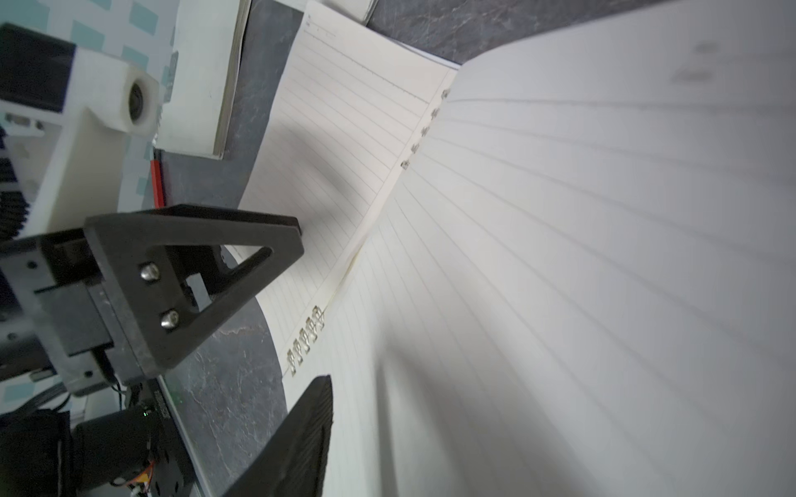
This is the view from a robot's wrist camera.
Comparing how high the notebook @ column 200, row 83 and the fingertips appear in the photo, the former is higher.
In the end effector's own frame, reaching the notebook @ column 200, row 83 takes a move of 24 cm to the left, 10 cm up and 32 cm forward.
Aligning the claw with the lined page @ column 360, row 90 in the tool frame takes 2 cm to the left and 9 cm up.
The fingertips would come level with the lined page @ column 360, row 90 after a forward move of 15 cm.
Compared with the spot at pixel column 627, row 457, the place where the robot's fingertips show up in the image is higher.
